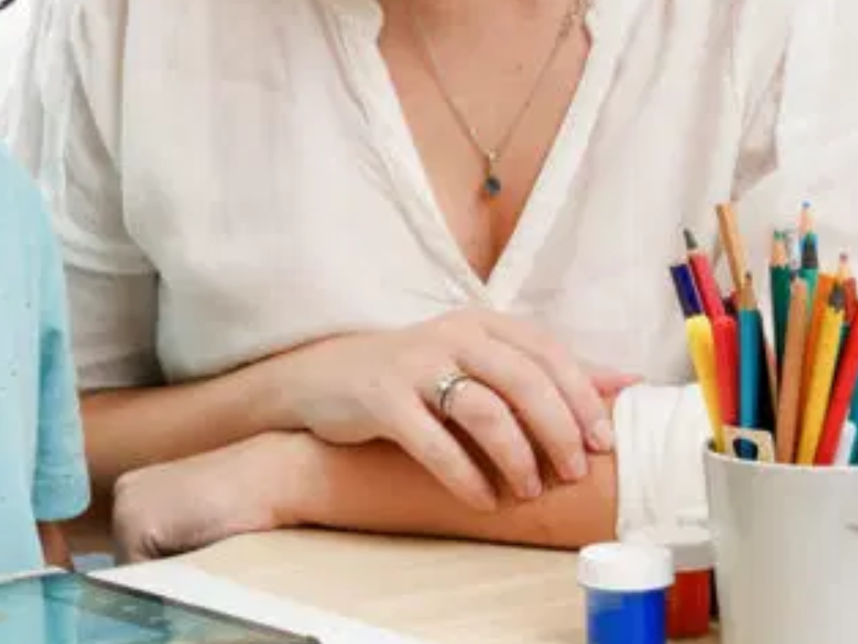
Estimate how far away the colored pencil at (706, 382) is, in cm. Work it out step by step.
Edges: (694, 315), (724, 451)
Real span parallel to the image plane ≈ 5.3 cm
Span in the image = sqrt((724 - 694)^2 + (451 - 315)^2) = 139 px
Focal length ≈ 4710 px
Depth = focal length * real span / span in the image = 4710 * 5.3 / 139 = 179.6 cm
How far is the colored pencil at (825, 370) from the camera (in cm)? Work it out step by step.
Edges: (836, 275), (807, 464)
Real span parallel to the image plane ≈ 7.2 cm
Span in the image = sqrt((836 - 807)^2 + (464 - 275)^2) = 191 px
Depth = focal length * real span / span in the image = 4710 * 7.2 / 191 = 177.5 cm
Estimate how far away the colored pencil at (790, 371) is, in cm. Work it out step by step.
Edges: (803, 280), (782, 462)
Real span parallel to the image plane ≈ 6.8 cm
Span in the image = sqrt((803 - 782)^2 + (462 - 280)^2) = 183 px
Depth = focal length * real span / span in the image = 4710 * 6.8 / 183 = 175.0 cm
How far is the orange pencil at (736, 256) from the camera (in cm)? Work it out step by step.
Edges: (722, 202), (747, 308)
Real span parallel to the image plane ≈ 4.1 cm
Span in the image = sqrt((747 - 722)^2 + (308 - 202)^2) = 109 px
Depth = focal length * real span / span in the image = 4710 * 4.1 / 109 = 177.2 cm
